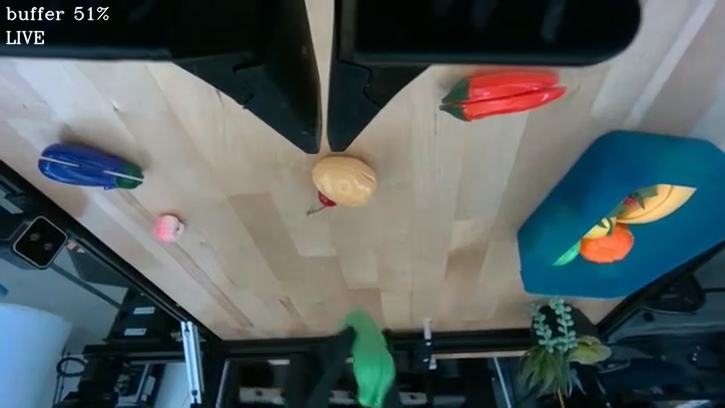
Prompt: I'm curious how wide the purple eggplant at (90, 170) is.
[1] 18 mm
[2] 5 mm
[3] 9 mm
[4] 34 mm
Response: [4]

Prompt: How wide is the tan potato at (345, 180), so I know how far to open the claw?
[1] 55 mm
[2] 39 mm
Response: [1]

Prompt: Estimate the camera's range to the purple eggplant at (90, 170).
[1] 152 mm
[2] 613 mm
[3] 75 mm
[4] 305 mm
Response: [4]

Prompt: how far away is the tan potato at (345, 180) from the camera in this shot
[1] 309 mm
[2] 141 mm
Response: [1]

